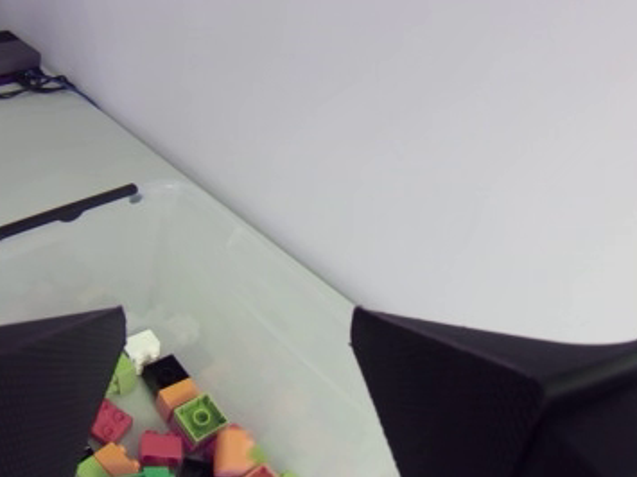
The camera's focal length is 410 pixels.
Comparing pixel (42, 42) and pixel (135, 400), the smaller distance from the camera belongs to pixel (135, 400).
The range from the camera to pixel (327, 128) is 46.3 centimeters.
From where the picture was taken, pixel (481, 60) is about 34.5 centimeters away.
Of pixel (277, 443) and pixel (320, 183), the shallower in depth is pixel (277, 443).
